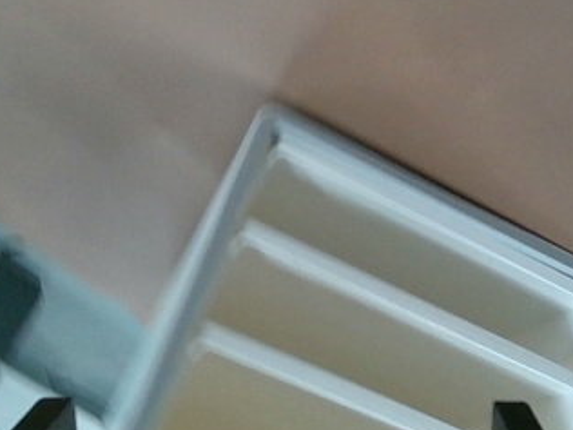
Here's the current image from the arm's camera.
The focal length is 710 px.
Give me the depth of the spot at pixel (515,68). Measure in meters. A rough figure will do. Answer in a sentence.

In camera coordinates, the spot at pixel (515,68) has a depth of 0.37 meters.

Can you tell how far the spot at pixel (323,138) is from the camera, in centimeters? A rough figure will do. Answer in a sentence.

Relative to the camera, the spot at pixel (323,138) sits at a depth of 45 centimeters.

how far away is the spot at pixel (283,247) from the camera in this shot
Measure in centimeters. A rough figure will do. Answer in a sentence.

The spot at pixel (283,247) has a depth from the camera of 42 centimeters.

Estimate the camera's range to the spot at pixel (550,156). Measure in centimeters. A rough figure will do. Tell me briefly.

The depth of the spot at pixel (550,156) is 41 centimeters.

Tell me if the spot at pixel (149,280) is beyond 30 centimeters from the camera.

yes

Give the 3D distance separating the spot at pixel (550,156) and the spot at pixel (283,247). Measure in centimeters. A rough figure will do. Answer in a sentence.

The segment joining the spot at pixel (550,156) and the spot at pixel (283,247) has a length of 17 centimeters.

